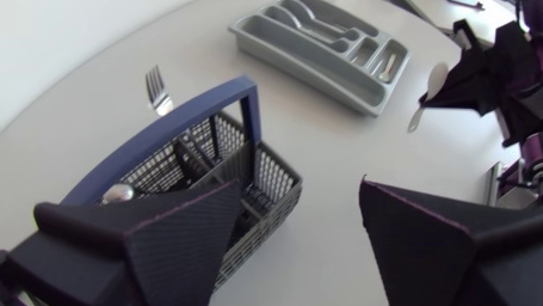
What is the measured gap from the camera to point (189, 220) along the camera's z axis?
0.070 metres

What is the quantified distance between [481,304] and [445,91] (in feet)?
0.895

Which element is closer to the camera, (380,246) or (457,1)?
(380,246)

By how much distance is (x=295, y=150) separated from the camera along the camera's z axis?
435 mm

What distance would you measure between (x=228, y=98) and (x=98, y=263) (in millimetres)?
174

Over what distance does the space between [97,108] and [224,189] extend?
0.496 metres

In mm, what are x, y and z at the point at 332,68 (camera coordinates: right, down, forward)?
(125, -173, 529)

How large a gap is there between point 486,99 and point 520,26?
8.8cm

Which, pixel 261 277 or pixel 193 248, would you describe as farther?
pixel 261 277

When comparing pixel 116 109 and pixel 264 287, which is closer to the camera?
pixel 264 287

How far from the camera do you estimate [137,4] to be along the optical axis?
563mm

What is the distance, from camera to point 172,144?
12.23 inches

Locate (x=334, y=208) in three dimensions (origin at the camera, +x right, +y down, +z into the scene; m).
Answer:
(0.091, 0.083, 0.385)

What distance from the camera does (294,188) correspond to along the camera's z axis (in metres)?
0.274

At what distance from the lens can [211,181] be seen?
281mm

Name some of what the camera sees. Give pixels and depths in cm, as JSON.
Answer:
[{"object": "basket", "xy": [216, 175], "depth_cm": 28.2}]

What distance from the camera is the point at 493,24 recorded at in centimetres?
90.0

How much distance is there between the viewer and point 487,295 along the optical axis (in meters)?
0.033
